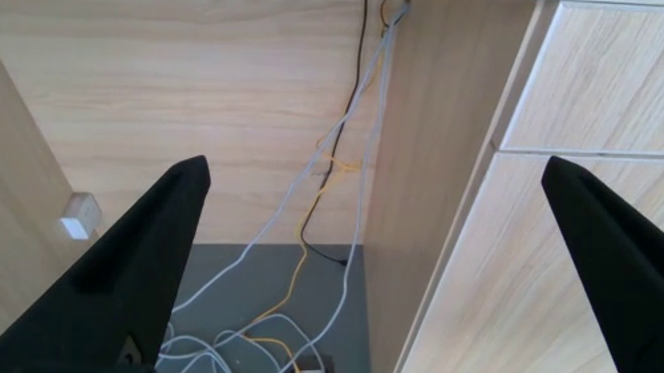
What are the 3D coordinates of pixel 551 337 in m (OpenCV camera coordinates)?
(0.310, 0.215, 0.602)

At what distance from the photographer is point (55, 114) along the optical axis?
904 millimetres

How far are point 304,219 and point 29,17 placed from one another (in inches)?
27.13

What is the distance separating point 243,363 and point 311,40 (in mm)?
726

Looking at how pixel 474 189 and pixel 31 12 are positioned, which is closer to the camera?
pixel 474 189

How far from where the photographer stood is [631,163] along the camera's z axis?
0.416m

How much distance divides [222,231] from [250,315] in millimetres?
237

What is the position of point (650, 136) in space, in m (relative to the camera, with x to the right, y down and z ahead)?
(0.291, -0.046, 0.388)

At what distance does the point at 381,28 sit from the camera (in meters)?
0.742

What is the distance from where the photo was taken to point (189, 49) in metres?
0.803

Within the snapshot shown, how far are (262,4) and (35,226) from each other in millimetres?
651

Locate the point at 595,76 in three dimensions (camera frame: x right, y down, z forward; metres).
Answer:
(0.207, -0.087, 0.336)

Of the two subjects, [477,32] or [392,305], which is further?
[392,305]

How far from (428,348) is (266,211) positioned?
1.962 feet

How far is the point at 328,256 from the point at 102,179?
0.583 meters

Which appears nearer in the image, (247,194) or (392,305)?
(392,305)

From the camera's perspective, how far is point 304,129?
36.21 inches

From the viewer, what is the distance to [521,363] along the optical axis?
0.665 m

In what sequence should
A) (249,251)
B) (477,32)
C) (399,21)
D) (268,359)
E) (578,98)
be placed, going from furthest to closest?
(249,251)
(268,359)
(399,21)
(477,32)
(578,98)

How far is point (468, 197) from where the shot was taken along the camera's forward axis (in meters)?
0.423

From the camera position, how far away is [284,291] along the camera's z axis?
1112mm

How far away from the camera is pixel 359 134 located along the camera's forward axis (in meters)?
0.924

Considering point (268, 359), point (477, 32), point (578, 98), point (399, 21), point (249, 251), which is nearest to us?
point (578, 98)
